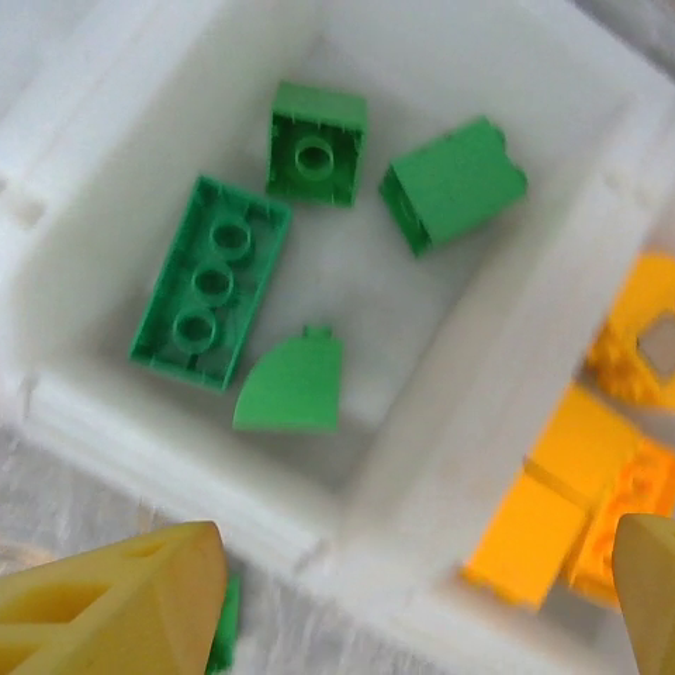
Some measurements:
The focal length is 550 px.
Since the orange lego near (663, 352) won't move, the green lego near (229, 239) must go to the right in the image to meet it.
Going from the orange lego near (663, 352) to the green brick near (319, 125) in camera left/right, up/down and forward/back terms: 0.120 m left, 0.076 m up and 0.011 m back.
Toward the green lego near (229, 239), the green brick near (319, 125) must move in the image in this vertical direction: down.
